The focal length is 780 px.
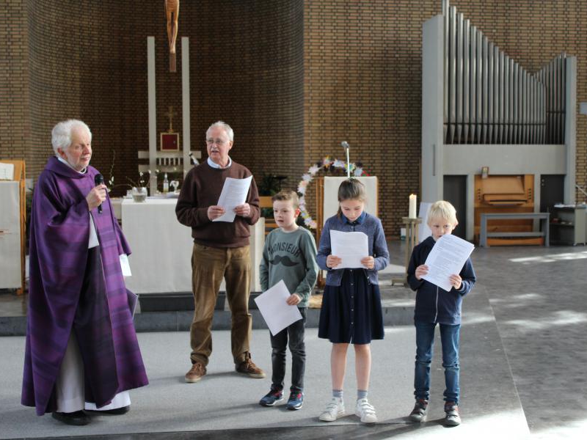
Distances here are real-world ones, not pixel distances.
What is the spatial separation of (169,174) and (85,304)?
436 inches

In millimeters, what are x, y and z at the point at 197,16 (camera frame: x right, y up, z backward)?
(-2059, 4379, -16794)

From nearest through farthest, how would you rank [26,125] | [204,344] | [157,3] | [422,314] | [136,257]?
[422,314], [204,344], [136,257], [26,125], [157,3]

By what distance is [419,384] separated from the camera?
4.15 metres

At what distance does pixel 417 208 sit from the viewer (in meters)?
15.6

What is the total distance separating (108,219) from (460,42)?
33.6ft

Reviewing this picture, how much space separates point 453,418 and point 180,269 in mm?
3251

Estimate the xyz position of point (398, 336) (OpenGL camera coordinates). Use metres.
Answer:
(0.86, -0.96, -6.38)

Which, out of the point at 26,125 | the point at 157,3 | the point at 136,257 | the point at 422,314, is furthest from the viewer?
the point at 157,3

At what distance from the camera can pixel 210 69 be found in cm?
1685

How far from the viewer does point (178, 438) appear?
393cm

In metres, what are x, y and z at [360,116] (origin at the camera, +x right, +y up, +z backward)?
(1.23, 1.90, -14.23)

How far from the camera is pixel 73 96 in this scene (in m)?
15.7

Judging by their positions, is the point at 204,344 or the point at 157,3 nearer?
the point at 204,344

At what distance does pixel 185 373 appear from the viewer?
5.26 metres

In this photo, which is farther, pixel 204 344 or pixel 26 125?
pixel 26 125

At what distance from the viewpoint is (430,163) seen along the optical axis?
13587 millimetres

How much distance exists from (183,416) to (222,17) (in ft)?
44.5

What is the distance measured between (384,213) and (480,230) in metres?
1.96

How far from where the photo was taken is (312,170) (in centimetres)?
832

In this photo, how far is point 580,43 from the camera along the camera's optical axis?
575 inches

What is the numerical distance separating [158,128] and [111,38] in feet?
6.90

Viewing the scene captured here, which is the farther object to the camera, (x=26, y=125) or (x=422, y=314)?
(x=26, y=125)
